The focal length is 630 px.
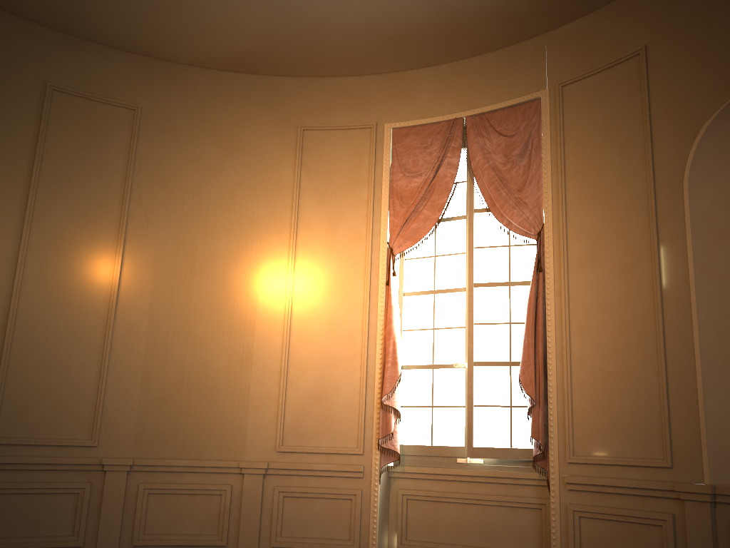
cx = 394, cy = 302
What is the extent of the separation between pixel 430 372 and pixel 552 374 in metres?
1.08

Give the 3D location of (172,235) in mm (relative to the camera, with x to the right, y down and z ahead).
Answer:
(-1843, -565, 5247)

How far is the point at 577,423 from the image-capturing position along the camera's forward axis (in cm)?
424

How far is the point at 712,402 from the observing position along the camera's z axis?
3683 mm

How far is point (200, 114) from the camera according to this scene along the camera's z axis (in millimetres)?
5521

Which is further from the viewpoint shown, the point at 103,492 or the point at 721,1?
the point at 103,492

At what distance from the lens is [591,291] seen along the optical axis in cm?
434

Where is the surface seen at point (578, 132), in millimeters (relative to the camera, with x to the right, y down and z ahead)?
(1354, -1254, 4643)

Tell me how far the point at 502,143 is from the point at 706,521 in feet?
10.0

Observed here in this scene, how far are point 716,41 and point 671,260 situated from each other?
4.51 ft

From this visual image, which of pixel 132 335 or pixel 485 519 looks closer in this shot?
pixel 485 519

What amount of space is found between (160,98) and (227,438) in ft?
9.69

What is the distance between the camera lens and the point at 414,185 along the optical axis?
5.25m

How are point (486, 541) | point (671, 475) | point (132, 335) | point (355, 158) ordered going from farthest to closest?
point (355, 158) → point (132, 335) → point (486, 541) → point (671, 475)

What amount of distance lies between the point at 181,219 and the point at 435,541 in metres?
3.31

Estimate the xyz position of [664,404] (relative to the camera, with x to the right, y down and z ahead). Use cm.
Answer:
(163, 61, 382)

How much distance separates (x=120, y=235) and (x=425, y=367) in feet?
8.80

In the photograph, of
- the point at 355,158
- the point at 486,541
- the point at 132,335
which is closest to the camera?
the point at 486,541

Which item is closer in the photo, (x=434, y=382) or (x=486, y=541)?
(x=486, y=541)

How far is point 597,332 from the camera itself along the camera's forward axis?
4.26 meters

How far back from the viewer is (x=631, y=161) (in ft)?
14.1

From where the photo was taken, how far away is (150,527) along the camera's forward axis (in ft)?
15.6

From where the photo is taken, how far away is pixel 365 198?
5.39m
